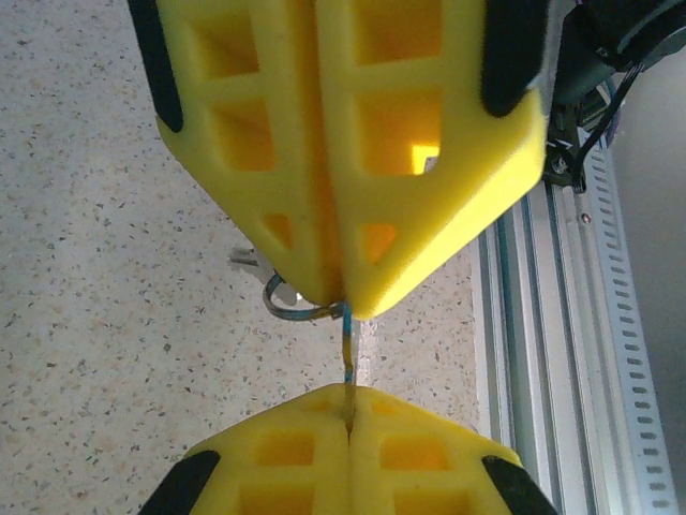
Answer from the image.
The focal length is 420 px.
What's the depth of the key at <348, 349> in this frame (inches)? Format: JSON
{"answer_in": 3.1}
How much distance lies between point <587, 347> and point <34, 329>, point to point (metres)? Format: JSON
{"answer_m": 0.355}
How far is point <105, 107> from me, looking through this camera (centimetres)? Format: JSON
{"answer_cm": 22.9}
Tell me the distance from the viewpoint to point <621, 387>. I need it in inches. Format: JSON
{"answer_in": 12.6}
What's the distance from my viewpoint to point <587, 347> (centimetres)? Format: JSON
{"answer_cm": 31.8}
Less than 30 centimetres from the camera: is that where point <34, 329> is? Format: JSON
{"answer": true}
